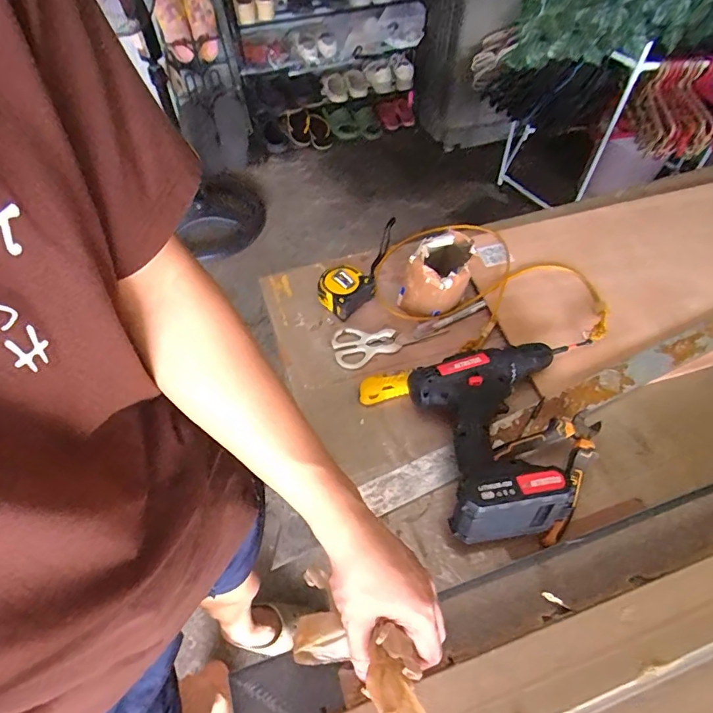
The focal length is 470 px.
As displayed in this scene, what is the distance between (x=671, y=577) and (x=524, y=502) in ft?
0.520

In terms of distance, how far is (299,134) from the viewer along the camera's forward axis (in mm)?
2105

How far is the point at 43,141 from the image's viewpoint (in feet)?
0.675

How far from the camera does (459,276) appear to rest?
1.891 ft

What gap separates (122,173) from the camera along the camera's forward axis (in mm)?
263

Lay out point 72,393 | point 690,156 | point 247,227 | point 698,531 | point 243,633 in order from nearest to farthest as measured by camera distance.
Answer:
point 72,393 → point 698,531 → point 243,633 → point 690,156 → point 247,227

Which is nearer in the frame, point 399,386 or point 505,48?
point 399,386

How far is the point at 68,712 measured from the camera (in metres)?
0.412

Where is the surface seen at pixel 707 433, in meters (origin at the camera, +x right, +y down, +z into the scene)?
(0.400, 0.087, 0.535)

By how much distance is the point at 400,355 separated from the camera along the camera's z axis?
24.29 inches

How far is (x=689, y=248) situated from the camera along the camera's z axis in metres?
0.696

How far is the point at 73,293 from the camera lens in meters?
0.240

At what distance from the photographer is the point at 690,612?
0.408 metres

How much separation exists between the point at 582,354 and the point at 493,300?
0.453 ft

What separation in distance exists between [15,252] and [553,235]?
707mm

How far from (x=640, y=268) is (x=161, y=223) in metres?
0.651

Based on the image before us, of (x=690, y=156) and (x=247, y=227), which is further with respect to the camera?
(x=247, y=227)

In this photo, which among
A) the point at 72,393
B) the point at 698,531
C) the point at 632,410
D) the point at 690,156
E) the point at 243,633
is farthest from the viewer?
the point at 690,156

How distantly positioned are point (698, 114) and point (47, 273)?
1.764m

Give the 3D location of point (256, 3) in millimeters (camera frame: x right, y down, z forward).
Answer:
(-357, -1254, 1669)

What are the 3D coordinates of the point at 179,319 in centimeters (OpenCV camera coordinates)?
(-12.5, -2.6, 33.2)

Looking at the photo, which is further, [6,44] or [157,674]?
[157,674]

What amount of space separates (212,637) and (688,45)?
186.3cm
